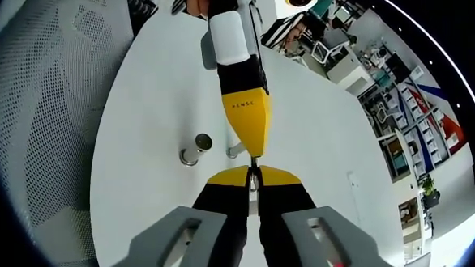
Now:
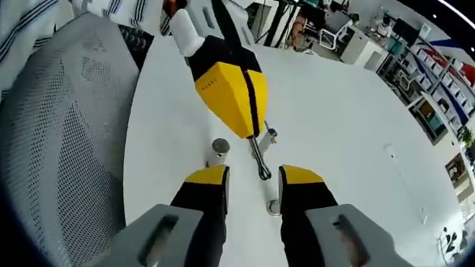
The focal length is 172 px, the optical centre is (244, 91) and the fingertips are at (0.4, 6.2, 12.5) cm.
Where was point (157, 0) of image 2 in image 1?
out of view
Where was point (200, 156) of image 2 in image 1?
[176, 145]
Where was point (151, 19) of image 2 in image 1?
out of view
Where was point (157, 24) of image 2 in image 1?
[171, 1]
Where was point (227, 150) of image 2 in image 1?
[209, 147]
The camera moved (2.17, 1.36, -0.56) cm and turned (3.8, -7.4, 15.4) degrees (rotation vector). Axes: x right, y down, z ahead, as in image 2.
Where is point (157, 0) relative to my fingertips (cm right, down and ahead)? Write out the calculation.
In image 1: out of view, so can't triangulate
Depth ~ 14.5 cm
Right of the camera ~ -9.1 cm
Down from the camera ~ -9.5 cm
From the fingertips = (right, down, depth) - fingertips = (-9.1, -9.5, 14.5) - (0.4, 6.2, 12.5) = (-9.5, -15.7, 2.0) cm
Between the fingers? no
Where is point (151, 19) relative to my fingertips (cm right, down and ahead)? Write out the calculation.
In image 1: out of view, so can't triangulate
Depth ~ 15.6 cm
Right of the camera ~ -10.2 cm
Down from the camera ~ -7.8 cm
From the fingertips = (right, down, depth) - fingertips = (-10.2, -7.8, 15.6) - (0.4, 6.2, 12.5) = (-10.6, -14.0, 3.1) cm
Between the fingers? no
